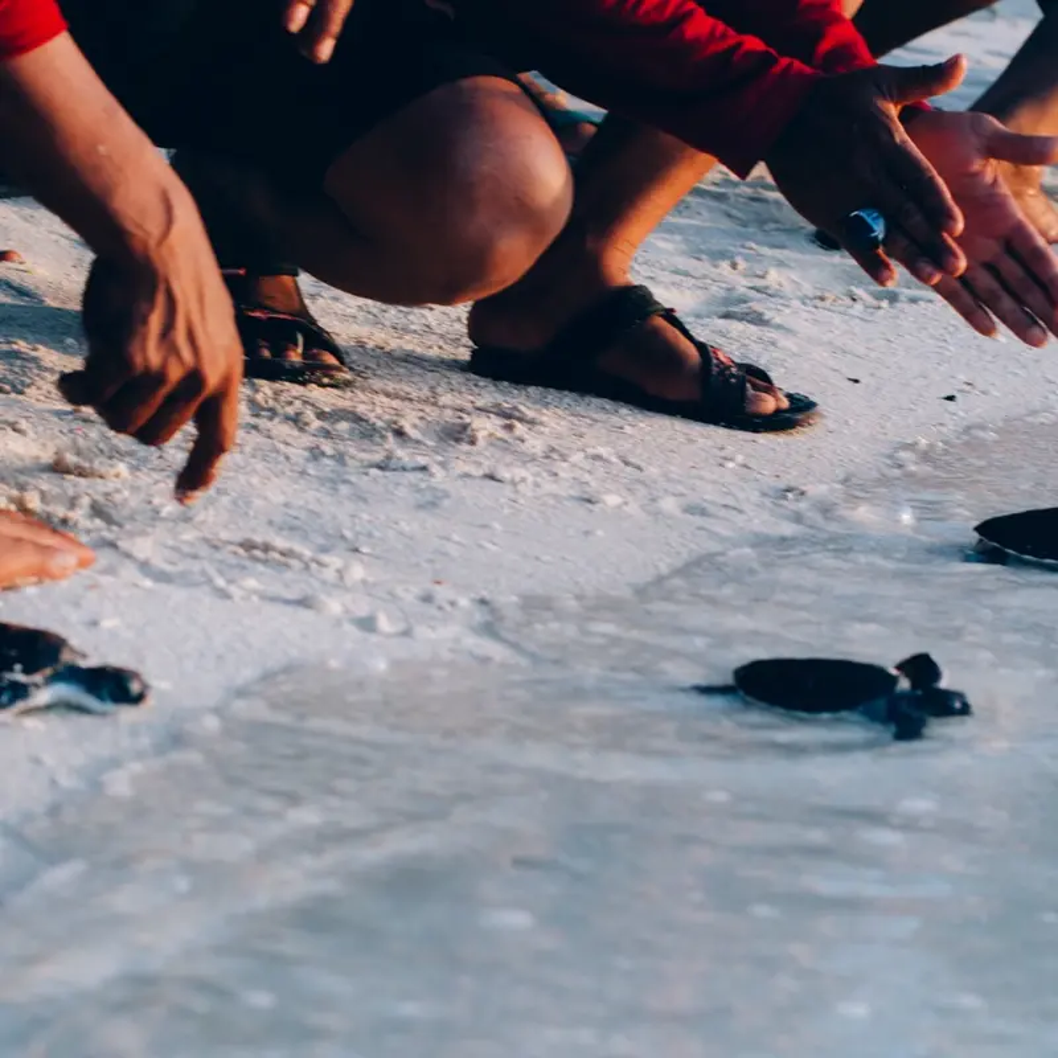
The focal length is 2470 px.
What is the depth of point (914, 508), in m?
1.511
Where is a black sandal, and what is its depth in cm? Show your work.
Location: (597, 382)
Edge pixels: (475, 348), (816, 406)
Span in the image = √((816 - 475)² + (406 - 348)²) = 346 px
Physical span ≈ 23.3 cm
Distance = focal length × physical span / span in the image = 2470 × 23.3 / 346 = 166.3 cm
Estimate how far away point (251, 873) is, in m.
1.042
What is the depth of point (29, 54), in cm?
110.4
